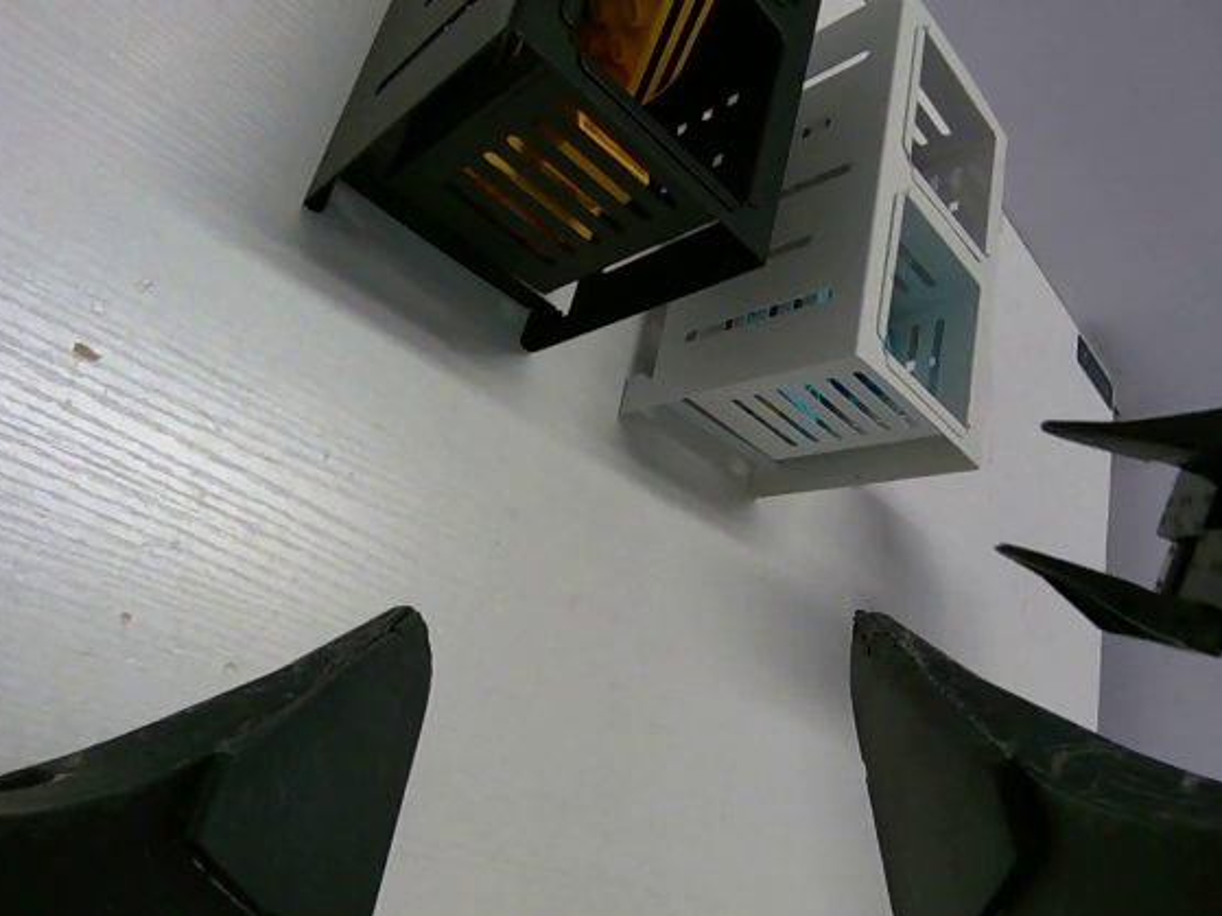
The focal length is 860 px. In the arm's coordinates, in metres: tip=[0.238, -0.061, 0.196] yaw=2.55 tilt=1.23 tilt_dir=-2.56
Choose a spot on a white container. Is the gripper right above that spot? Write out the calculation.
White container: pixel (827, 370)
Where the gripper would land: (225, 650)
Offset right in the picture ≈ 0.169 m
Offset up in the picture ≈ 0.110 m
Picture right, in the arm's axes = (cos(yaw), sin(yaw)) = (cos(2.55), sin(2.55)) = (-0.830, 0.558)
Picture up, in the arm's axes = (-sin(yaw), cos(yaw)) = (-0.558, -0.830)
Move = offset right × picture right + offset up × picture up = 0.169 × (-0.830, 0.558) + 0.110 × (-0.558, -0.830) = (-0.202, 0.003) m
New position = tip + move = (0.238, -0.061) + (-0.202, 0.003) = (0.036, -0.058) m
Length of the move = √((-0.202)² + 0.003²) = 0.202 m
Lined up (within 0.02 m)? 0.202 ≥ 0.02, so no
